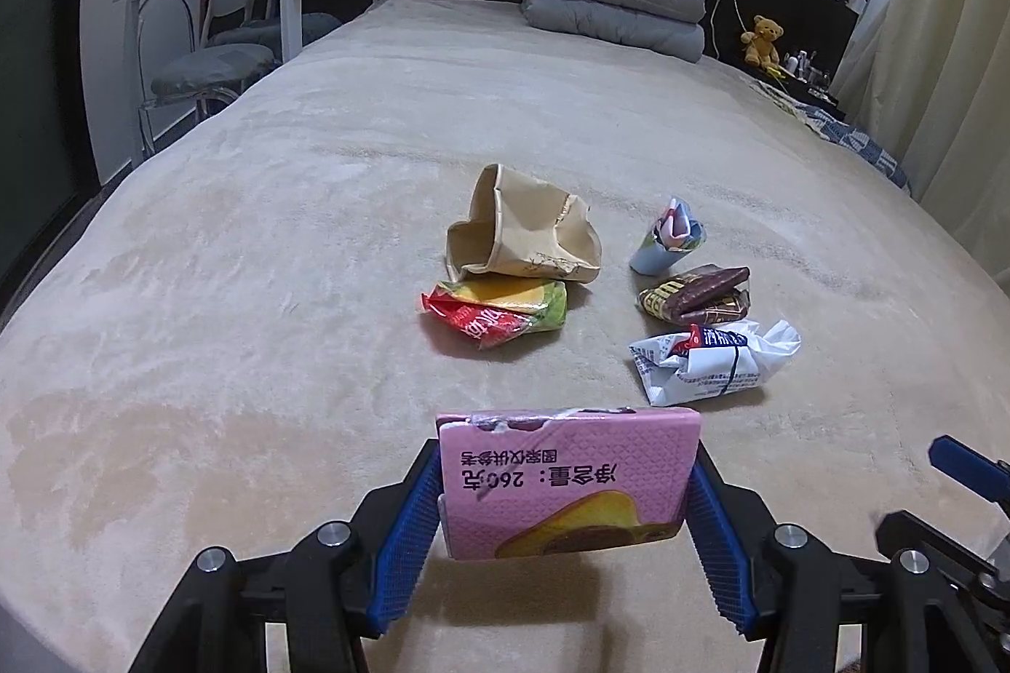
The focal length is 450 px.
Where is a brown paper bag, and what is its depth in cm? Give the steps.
Pixel: (525, 228)
Endpoints: (456, 222), (590, 224)
Size in pixels = √((590 − 456)² + (224 − 222)²) = 134 px
Real size ≈ 7.4 cm
Distance from the camera = focal length × real size ÷ size in pixels = 450 × 7.4 ÷ 134 = 24.9 cm
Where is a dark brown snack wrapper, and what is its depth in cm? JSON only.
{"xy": [695, 297], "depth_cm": 23.4}
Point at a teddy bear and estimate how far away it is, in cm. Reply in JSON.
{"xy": [760, 44], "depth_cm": 157.2}
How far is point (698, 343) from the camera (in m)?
0.205
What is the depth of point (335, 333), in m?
0.202
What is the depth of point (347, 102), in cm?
39.0
